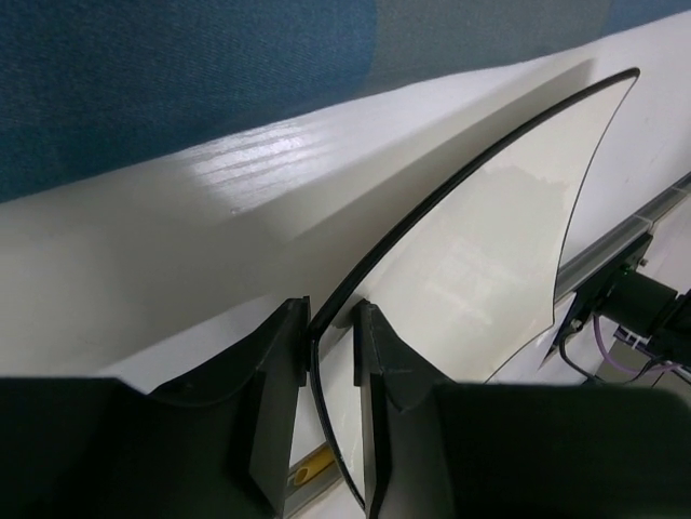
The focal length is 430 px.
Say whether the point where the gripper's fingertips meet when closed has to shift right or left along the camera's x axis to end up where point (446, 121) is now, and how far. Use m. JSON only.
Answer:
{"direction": "right", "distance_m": 0.046}

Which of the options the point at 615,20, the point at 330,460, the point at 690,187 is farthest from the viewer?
the point at 690,187

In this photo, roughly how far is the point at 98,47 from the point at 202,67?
2.0 cm

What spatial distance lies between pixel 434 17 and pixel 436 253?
0.352 feet

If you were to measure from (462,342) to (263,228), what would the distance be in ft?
0.598

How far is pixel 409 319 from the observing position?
21.7 centimetres

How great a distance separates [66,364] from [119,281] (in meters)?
0.028

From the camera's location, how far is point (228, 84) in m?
0.097

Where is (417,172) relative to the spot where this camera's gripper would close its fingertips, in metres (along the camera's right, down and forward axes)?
(0.035, -0.053, 0.021)

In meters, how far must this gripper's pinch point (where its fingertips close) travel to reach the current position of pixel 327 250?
0.024

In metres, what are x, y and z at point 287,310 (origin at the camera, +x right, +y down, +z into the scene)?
(-0.018, 0.015, 0.133)

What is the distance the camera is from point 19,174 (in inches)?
3.13

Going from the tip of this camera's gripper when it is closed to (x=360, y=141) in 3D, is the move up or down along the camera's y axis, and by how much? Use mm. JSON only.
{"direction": "up", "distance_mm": 58}

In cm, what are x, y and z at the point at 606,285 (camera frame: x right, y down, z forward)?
(29.0, 2.5, 46.8)

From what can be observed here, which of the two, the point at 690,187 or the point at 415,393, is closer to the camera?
the point at 415,393

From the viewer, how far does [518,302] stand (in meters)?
0.303

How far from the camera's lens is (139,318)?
12.4 cm

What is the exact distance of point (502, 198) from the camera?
0.223 meters

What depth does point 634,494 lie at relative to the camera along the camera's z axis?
2.9cm

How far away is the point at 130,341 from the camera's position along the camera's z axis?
12.5cm

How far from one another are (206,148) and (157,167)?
14 millimetres

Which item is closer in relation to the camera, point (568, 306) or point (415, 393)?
point (415, 393)

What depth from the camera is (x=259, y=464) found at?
0.083 metres

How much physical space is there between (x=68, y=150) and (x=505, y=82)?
166 mm

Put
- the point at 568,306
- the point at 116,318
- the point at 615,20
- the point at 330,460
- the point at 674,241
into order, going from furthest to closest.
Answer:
the point at 674,241
the point at 568,306
the point at 330,460
the point at 615,20
the point at 116,318

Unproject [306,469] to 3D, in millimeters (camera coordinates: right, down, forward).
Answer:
(-23, 118, 242)

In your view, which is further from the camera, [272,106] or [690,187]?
[690,187]
